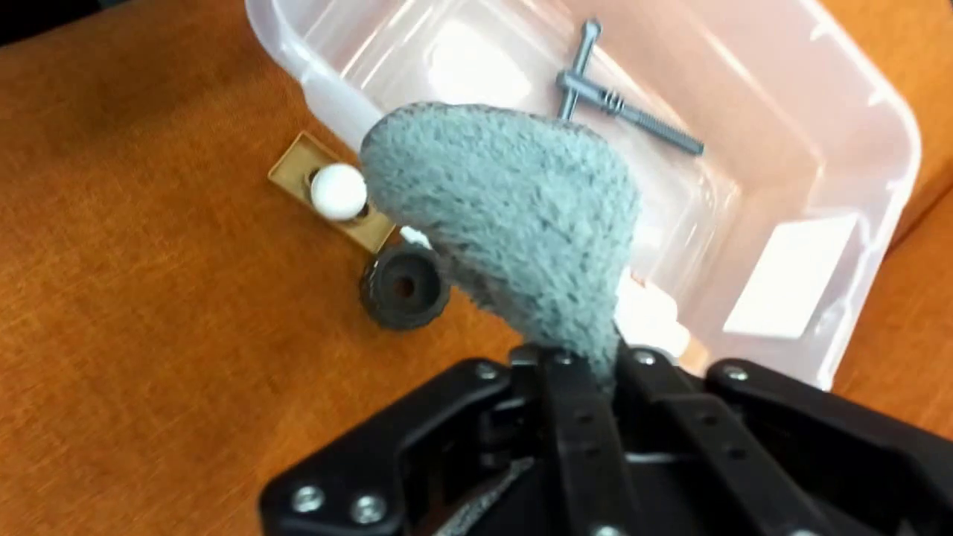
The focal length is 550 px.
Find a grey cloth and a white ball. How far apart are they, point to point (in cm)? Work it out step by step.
Grey cloth: pixel (504, 179), depth ≈ 13.6 cm
White ball: pixel (339, 188), depth ≈ 34.4 cm
Difference across the image ≈ 9.8 cm
Depth difference = 34.4 − 13.6 = 20.8 cm
Distance = √(difference across the image² + depth difference²) = √(9.8² + 20.8²) = 23.0 cm
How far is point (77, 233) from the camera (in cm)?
31.7
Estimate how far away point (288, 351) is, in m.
0.347
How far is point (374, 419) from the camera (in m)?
0.104
